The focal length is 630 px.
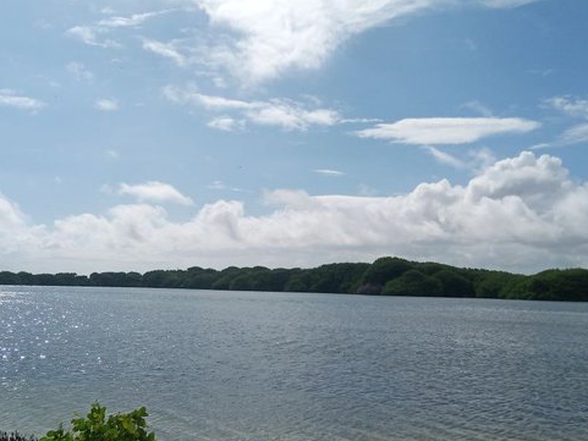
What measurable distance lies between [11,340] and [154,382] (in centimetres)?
3235

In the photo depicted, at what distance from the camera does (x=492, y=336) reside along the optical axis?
6878cm

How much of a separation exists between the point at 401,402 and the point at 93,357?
82.2 ft

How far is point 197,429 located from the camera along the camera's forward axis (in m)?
21.8

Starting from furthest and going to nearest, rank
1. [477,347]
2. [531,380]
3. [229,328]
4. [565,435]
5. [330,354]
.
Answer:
[229,328] > [477,347] > [330,354] > [531,380] > [565,435]

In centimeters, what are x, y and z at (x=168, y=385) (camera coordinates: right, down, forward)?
(-642, 844, 3155)

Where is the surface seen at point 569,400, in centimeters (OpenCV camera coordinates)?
(1287, 847, 2976)

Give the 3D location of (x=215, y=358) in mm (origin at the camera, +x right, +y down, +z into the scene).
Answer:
(-5452, 9652, 43305)

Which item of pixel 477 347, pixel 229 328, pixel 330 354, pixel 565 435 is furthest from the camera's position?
pixel 229 328

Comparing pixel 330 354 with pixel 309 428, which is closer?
pixel 309 428

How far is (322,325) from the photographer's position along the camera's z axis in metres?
79.4

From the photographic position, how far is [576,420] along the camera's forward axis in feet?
81.4

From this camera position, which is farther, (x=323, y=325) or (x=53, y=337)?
(x=323, y=325)

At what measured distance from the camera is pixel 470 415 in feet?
82.0

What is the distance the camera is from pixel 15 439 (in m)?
16.0

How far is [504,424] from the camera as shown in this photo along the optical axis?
23713 millimetres

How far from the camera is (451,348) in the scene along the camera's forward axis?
2139 inches

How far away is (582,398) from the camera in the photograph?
1188 inches

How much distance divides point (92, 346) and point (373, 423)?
114ft

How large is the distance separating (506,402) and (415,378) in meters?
7.68

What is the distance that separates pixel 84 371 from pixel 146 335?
25656 mm

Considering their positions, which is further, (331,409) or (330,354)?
(330,354)

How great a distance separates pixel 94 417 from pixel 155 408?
1882cm
